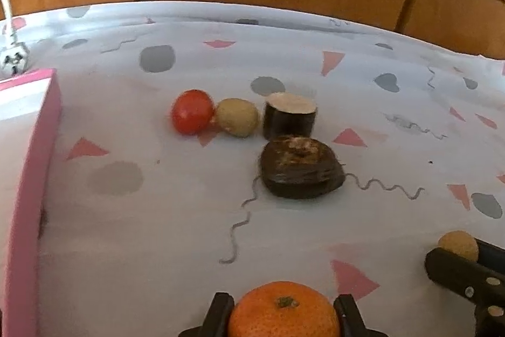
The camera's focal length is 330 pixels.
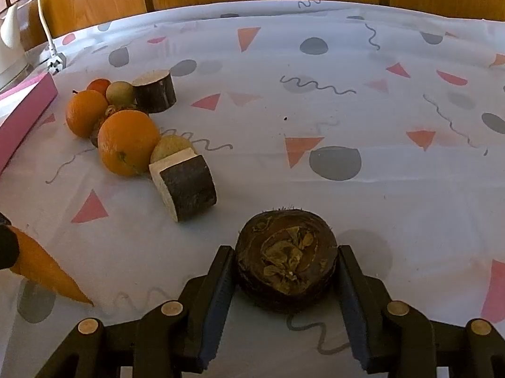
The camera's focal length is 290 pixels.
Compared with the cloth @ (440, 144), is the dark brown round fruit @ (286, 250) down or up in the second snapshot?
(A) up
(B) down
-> B
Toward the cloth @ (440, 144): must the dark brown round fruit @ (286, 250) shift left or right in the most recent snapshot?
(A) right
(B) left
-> A
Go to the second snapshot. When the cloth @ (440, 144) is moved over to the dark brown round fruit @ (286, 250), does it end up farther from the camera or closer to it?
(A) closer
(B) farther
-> A
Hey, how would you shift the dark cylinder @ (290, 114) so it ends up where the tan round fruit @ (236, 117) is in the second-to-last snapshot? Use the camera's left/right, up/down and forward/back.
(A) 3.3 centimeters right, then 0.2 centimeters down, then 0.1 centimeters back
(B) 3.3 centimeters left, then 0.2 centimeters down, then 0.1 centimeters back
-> B
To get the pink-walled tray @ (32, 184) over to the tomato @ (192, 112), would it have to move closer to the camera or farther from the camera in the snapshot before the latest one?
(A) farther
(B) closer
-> A
